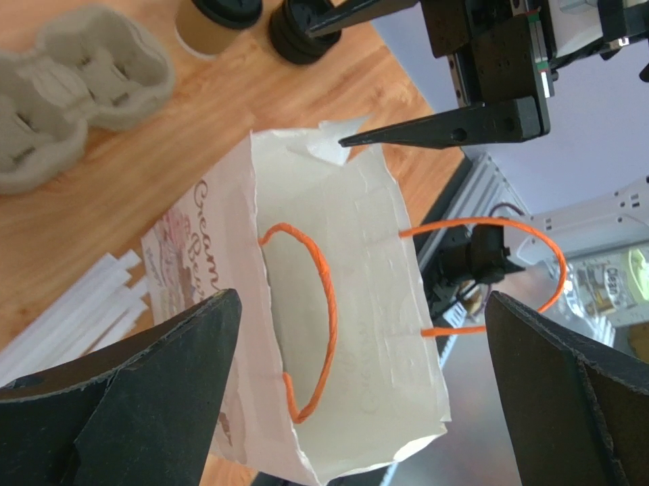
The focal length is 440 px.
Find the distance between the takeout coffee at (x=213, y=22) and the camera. 49.6 cm.
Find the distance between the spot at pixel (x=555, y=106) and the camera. 77.0 cm.
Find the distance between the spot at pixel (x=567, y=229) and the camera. 52.1 cm.
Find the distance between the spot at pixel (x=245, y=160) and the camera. 26.2 cm.
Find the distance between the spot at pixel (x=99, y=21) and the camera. 44.6 cm.
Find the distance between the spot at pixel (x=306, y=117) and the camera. 64.9 cm.
